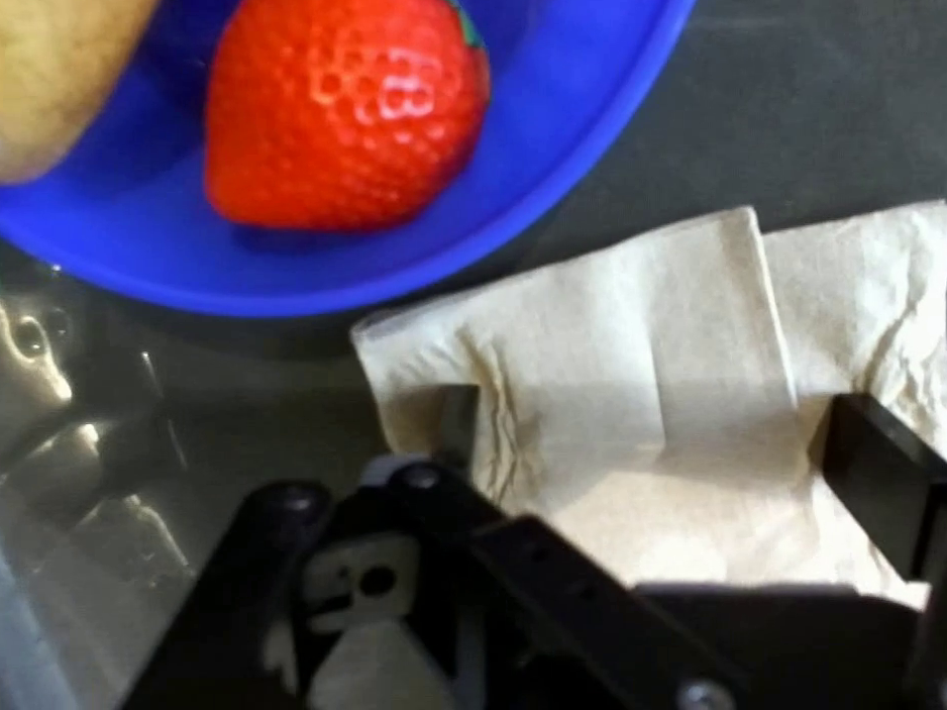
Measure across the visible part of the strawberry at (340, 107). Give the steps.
Physical size ≈ 4.2 cm
Edges: (207, 107), (486, 107)
Size in the image = 486 - 207 = 279 px
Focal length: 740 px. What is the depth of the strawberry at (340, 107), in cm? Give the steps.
Depth = focal length · physical size / size in the image = 740 · 4.2 / 279 = 11.1 cm
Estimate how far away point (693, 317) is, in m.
0.155
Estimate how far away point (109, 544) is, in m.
0.190
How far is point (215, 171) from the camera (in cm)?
11.0
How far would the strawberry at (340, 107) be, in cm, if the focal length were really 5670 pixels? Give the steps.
Depth = focal length · physical size / size in the image = 5670 · 4.2 / 279 = 85.4 cm
